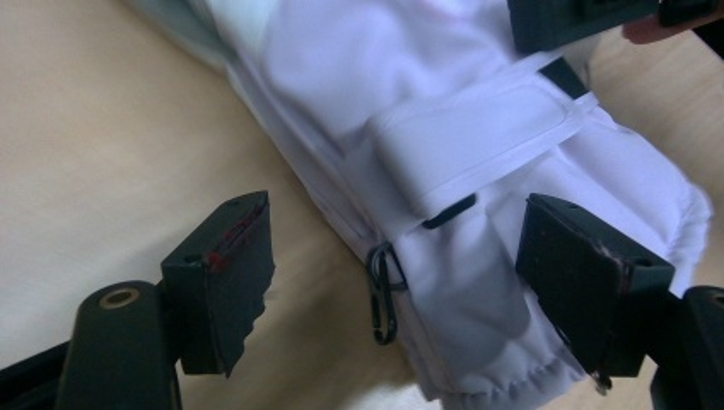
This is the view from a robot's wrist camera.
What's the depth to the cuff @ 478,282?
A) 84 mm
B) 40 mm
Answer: A) 84 mm
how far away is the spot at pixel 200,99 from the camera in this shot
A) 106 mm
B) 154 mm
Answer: B) 154 mm
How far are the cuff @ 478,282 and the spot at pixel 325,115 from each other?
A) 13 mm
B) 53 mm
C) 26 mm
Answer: B) 53 mm
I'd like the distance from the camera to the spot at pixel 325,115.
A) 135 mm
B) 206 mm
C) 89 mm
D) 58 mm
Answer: C) 89 mm
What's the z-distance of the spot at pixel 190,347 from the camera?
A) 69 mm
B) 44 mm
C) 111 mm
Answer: A) 69 mm
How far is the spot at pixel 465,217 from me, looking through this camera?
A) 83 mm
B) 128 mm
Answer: A) 83 mm
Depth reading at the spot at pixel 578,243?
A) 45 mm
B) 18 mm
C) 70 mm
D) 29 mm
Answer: C) 70 mm
